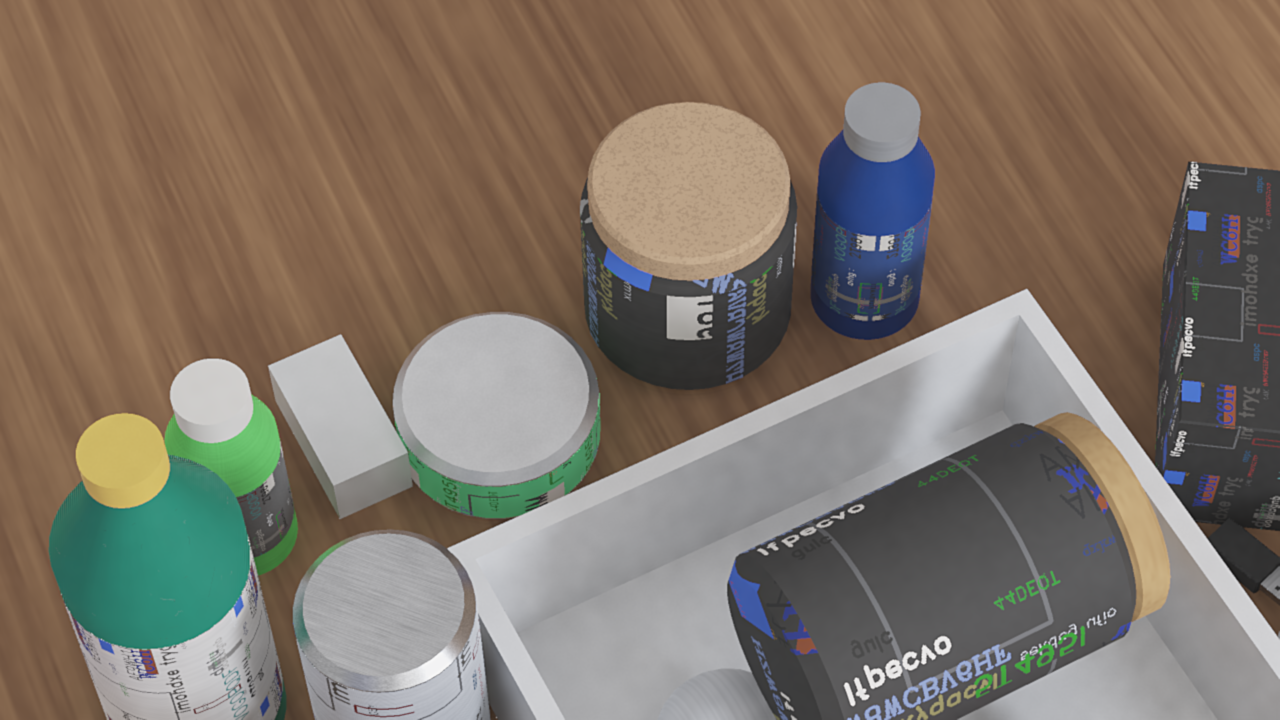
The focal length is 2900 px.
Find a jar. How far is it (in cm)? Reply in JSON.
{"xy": [953, 580], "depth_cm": 102.8}
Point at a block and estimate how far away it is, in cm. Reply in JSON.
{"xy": [341, 426], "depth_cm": 119.4}
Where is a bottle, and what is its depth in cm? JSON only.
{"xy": [236, 452], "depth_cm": 111.8}
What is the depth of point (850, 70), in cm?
132.9
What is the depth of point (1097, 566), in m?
1.04
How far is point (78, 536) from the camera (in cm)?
101.6
